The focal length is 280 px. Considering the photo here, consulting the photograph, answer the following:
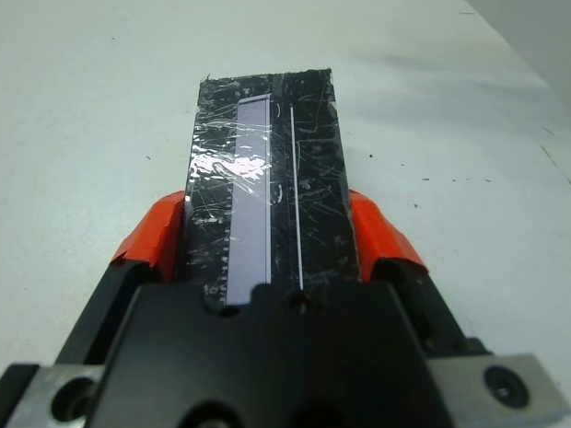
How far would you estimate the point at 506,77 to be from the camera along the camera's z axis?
256mm

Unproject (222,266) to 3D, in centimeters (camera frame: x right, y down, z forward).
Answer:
(-2.2, 1.8, 9.5)

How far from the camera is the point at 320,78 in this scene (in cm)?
13.6

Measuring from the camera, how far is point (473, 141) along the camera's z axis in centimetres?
18.6

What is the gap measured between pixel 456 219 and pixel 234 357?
13.5 centimetres

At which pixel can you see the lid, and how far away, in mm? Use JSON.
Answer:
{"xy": [263, 176], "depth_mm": 112}

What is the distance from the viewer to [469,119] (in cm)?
20.3

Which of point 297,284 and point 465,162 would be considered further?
point 465,162

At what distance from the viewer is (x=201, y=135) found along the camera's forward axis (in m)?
0.12

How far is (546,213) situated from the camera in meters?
0.15

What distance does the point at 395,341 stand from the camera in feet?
0.17

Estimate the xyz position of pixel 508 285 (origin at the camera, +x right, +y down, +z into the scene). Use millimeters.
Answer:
(95, 31, 123)

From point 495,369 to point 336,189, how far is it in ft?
0.23

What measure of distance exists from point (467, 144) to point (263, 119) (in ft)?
0.45

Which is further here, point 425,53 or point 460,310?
point 425,53

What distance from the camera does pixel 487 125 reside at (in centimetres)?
20.1

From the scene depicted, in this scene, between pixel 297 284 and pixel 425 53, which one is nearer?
pixel 297 284

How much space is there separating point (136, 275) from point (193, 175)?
52mm
